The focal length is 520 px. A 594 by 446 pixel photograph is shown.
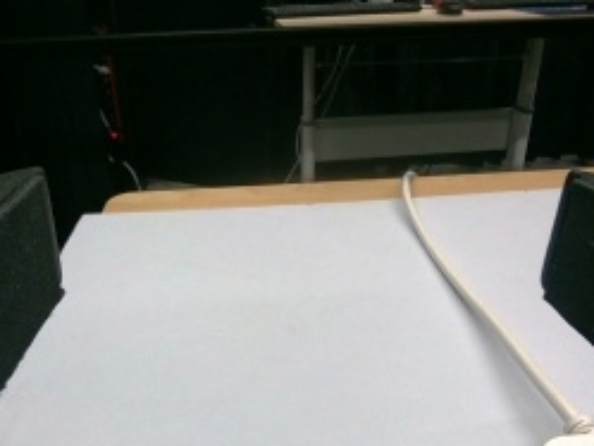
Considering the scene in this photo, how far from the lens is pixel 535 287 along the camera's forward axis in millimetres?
355

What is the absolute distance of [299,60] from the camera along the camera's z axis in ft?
6.63

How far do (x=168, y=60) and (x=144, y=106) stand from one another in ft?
0.70

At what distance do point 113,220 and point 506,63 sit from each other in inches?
90.13

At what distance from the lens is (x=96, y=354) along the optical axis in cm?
28.8

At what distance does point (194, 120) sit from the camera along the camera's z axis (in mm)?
2036

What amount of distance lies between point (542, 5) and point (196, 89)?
1.19 meters

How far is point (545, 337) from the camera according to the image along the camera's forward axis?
12.06 inches

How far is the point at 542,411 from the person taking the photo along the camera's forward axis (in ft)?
0.84

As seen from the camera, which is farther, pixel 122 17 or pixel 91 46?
pixel 122 17

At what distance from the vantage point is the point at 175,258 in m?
0.39

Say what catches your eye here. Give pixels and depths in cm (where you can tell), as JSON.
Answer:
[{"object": "bare worktop", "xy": [258, 330], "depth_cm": 31.1}, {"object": "cable", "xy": [473, 294]}]

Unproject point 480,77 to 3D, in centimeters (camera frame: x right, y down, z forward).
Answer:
(81.8, -65.3, 236.0)

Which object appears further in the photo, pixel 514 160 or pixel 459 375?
pixel 514 160

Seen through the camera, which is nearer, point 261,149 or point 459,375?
point 459,375

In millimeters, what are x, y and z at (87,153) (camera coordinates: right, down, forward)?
(-611, -201, 1463)

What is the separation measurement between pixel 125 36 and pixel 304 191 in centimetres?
75.2

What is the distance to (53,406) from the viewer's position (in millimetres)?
252
